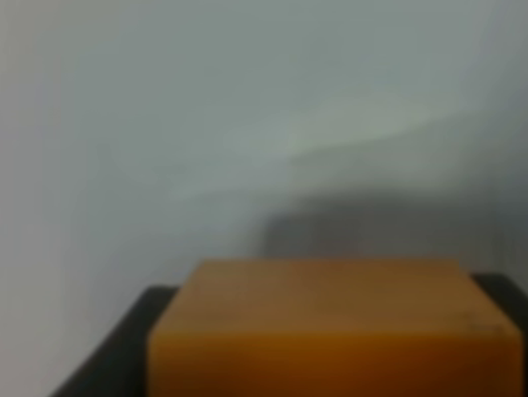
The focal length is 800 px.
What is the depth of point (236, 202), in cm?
15.4
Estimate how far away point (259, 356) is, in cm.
9.4
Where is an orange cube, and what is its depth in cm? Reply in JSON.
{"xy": [267, 347], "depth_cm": 9.4}
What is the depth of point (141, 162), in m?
0.159
